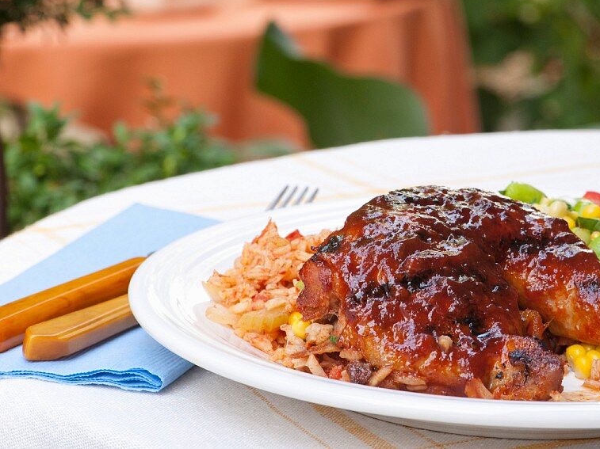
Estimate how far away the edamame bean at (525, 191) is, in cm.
81.5
